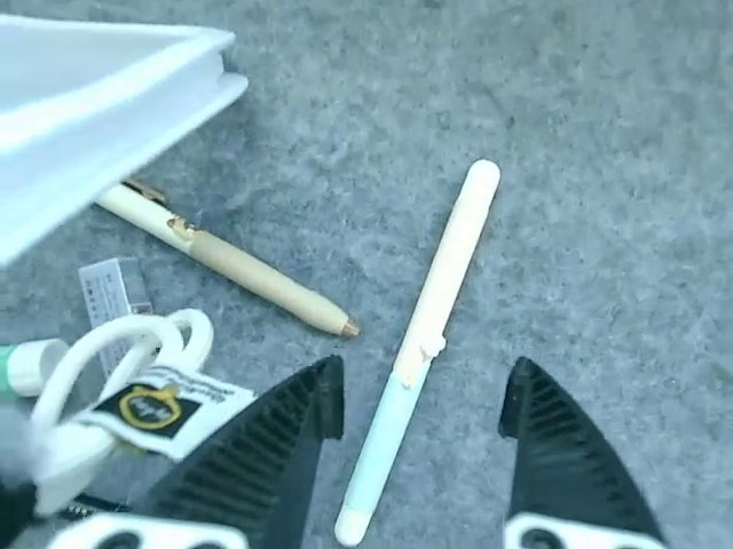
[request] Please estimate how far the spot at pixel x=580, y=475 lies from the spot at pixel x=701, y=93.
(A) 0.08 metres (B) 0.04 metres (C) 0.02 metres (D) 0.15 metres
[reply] (D) 0.15 metres
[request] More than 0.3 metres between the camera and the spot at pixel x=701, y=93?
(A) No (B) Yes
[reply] (A) No
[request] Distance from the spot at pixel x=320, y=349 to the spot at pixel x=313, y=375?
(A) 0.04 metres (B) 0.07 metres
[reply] (B) 0.07 metres
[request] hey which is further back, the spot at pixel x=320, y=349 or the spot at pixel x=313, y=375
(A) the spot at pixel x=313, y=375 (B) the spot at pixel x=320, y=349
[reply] (B) the spot at pixel x=320, y=349
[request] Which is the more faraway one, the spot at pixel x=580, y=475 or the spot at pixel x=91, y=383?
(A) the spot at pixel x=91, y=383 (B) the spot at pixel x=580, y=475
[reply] (A) the spot at pixel x=91, y=383
